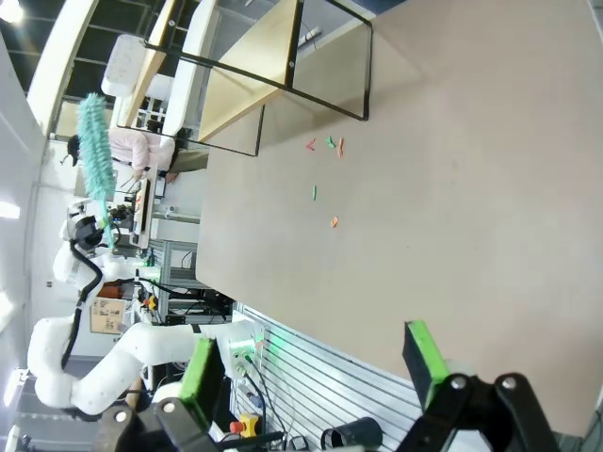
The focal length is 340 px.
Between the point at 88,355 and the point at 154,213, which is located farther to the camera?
the point at 88,355

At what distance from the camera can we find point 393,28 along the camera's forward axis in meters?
0.489

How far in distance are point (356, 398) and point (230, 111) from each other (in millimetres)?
640

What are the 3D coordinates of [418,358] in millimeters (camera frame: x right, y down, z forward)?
(43, 46, 114)

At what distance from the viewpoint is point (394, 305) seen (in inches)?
17.74

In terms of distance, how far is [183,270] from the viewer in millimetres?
2743

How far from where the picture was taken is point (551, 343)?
26.5cm

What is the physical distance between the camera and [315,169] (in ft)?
2.092

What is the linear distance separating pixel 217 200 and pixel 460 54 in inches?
33.71

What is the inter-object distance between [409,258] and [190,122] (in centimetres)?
169.3

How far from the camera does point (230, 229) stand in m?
0.951

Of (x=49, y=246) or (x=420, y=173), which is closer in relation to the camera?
(x=420, y=173)

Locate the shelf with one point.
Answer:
(248,84)

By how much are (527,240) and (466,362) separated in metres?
0.155

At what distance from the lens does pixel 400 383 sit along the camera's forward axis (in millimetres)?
575

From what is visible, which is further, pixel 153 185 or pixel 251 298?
pixel 153 185

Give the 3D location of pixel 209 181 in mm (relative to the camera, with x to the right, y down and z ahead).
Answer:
(-326, -182, 1158)

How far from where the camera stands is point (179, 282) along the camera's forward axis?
2415mm
